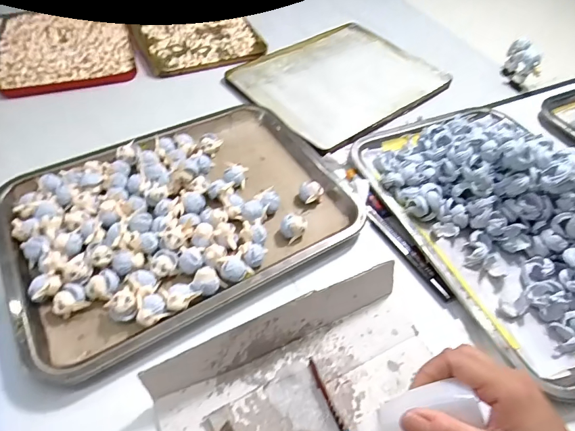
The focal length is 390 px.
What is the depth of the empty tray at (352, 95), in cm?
61.5
